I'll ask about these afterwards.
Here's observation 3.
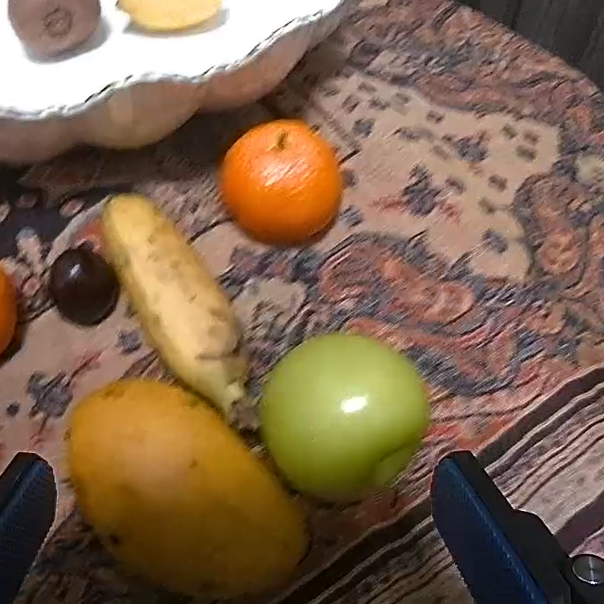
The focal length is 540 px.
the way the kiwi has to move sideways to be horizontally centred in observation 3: right.
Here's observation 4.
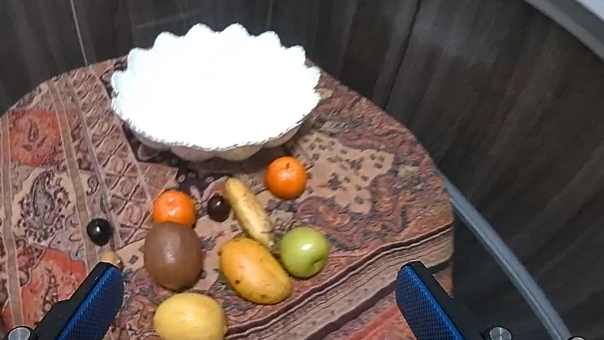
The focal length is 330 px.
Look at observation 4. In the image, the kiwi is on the left.
